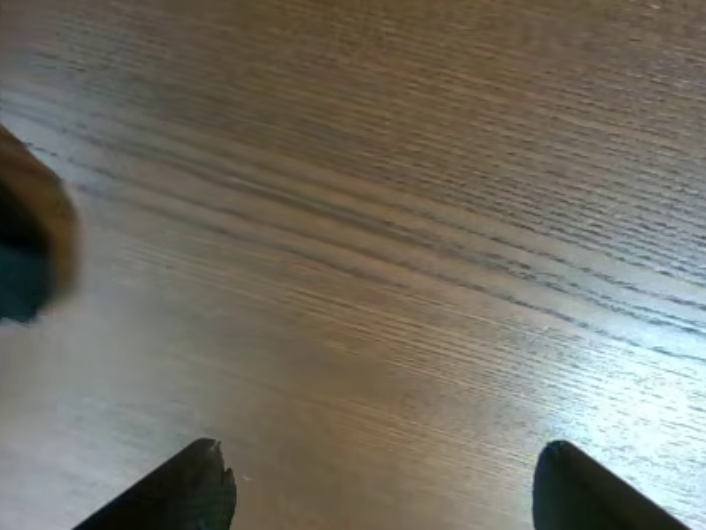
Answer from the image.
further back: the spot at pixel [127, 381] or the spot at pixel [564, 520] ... the spot at pixel [127, 381]
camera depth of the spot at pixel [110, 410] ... 279 millimeters
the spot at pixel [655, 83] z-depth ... 152 millimeters
